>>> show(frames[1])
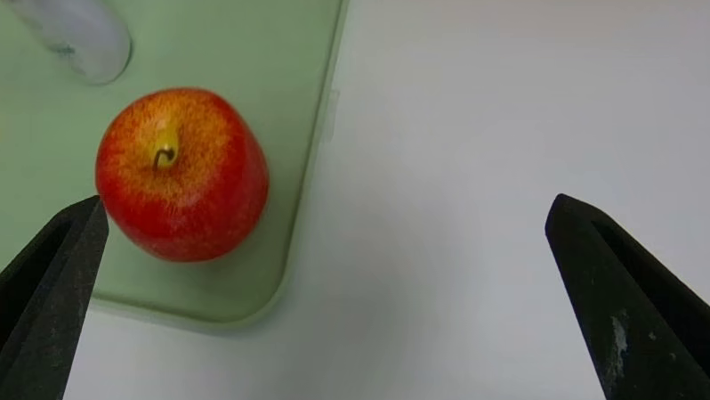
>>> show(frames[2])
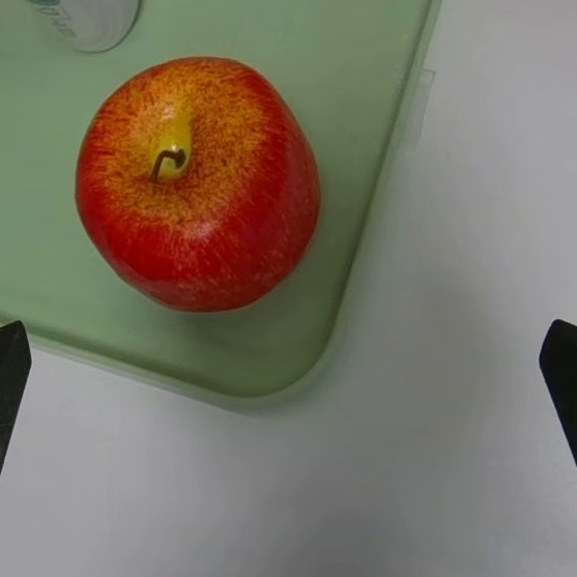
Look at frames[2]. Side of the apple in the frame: left.
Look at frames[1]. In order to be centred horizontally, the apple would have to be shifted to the right.
